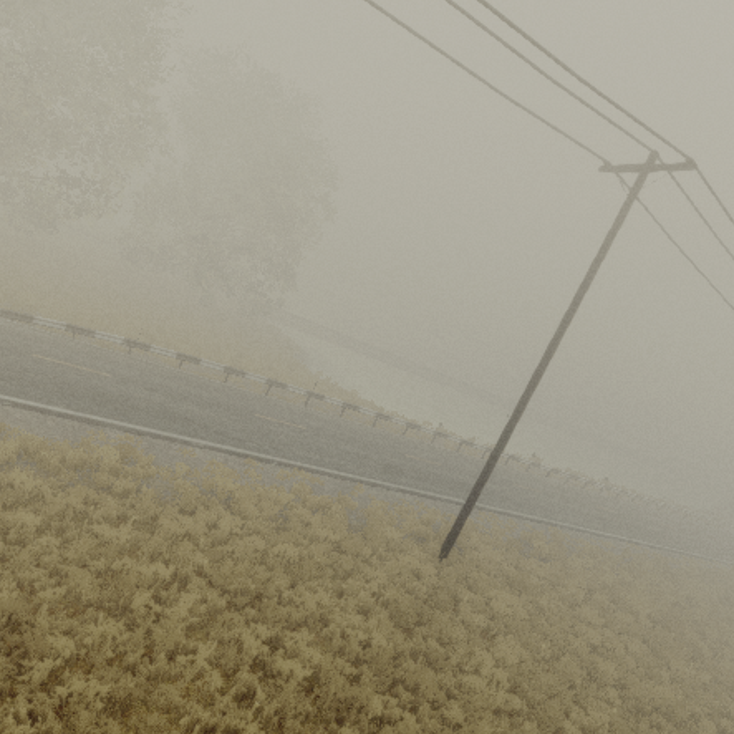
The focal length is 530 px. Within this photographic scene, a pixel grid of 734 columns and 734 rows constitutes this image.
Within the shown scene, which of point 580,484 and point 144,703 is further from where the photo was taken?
point 580,484

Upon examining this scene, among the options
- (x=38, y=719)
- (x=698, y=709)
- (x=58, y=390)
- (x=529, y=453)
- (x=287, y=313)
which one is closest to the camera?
(x=38, y=719)

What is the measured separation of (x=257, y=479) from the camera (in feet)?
51.4

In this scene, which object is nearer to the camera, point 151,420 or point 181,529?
point 181,529

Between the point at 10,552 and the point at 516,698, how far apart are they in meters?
9.76

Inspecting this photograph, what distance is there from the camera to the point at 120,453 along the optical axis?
13115 mm

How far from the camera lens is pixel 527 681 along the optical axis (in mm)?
10921

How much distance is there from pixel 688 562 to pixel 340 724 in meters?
28.3

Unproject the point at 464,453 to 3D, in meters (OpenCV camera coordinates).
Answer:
(5.87, 5.25, 31.00)

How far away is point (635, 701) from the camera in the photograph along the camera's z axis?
1195 centimetres

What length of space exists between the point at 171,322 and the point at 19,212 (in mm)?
10983

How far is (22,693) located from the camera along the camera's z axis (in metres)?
6.62

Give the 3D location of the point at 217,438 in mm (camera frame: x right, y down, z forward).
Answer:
(-4736, 2360, 17006)

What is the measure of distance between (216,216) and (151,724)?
34626 millimetres

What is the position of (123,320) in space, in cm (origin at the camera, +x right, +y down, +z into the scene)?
(-1157, -205, 2619)

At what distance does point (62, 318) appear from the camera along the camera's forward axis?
23246mm

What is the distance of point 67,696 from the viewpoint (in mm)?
6866

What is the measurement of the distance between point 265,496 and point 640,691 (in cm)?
1072

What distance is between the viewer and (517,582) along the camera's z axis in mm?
15168

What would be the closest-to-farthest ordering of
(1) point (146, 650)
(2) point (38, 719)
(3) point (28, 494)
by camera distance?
(2) point (38, 719) → (1) point (146, 650) → (3) point (28, 494)

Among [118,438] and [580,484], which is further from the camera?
[580,484]

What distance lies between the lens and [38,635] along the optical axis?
6881 millimetres
